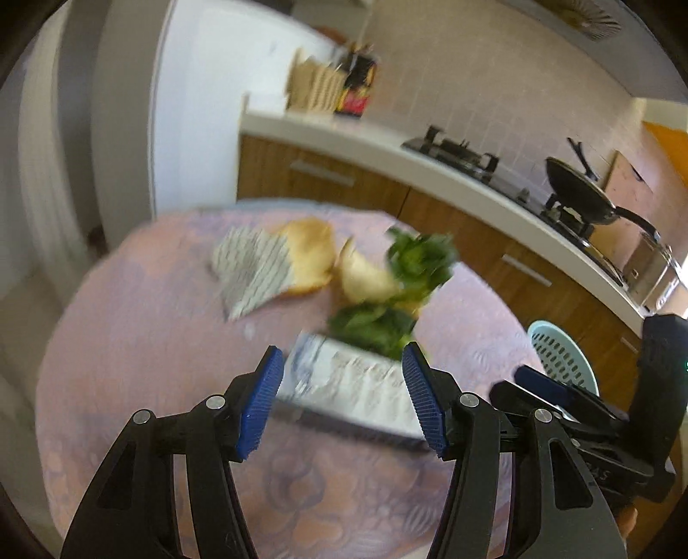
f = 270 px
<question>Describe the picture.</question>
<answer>A black gripper with blue pads reaches toward a pinkish patterned table holding leafy greens, a pale box and other items, with a kitchen counter behind it.</answer>
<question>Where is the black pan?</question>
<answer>The black pan is on the stove.</answer>
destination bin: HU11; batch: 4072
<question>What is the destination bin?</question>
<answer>The destination bin is HU11.</answer>
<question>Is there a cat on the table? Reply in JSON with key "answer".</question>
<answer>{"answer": "no"}</answer>
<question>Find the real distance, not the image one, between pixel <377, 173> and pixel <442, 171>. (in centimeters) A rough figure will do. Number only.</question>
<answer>12</answer>
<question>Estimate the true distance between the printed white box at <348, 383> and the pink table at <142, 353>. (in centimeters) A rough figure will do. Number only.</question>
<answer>17</answer>
